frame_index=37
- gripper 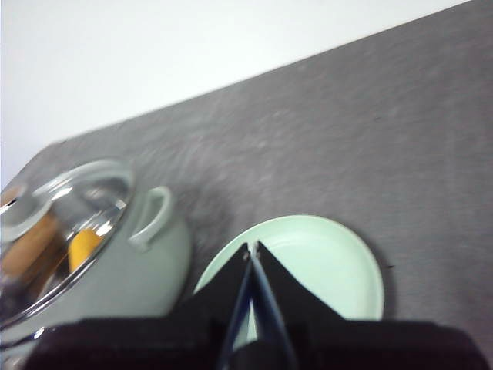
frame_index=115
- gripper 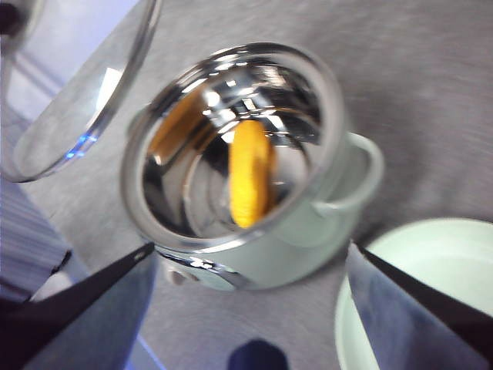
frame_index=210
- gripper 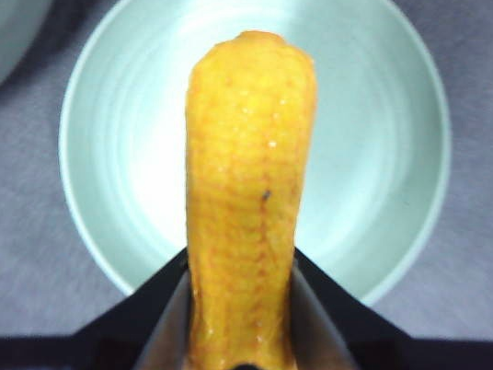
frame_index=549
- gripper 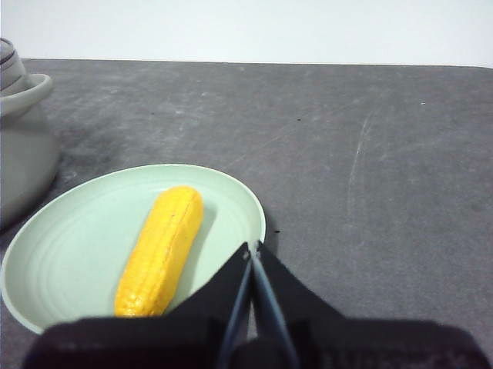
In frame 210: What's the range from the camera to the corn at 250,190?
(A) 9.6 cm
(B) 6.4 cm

(A)

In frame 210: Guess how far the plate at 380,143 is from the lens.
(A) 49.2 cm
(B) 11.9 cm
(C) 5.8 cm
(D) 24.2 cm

(D)

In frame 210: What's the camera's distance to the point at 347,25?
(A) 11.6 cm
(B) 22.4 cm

(B)

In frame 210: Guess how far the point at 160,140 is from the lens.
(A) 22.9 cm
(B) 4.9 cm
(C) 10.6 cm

(A)

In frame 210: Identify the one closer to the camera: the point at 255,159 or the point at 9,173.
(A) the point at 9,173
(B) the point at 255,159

(B)

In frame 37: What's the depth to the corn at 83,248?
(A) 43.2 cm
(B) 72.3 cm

(A)

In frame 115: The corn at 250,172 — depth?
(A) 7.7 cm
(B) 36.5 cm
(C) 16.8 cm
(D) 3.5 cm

(B)

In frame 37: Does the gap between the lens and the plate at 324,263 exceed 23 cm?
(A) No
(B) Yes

(B)

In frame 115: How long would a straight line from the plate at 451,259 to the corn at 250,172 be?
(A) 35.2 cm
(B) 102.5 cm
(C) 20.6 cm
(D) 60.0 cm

(C)

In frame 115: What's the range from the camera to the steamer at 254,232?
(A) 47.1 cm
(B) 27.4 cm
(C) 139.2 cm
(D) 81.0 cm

(B)

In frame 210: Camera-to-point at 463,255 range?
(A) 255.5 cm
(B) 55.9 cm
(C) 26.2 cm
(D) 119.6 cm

(C)

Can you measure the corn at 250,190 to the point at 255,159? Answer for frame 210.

0.7 cm

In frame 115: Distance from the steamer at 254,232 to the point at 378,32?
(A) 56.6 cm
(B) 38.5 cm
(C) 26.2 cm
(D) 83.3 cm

(B)

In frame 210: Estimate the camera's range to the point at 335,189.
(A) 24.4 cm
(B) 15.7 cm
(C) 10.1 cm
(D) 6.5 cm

(A)

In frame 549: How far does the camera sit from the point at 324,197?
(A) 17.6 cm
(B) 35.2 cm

(B)

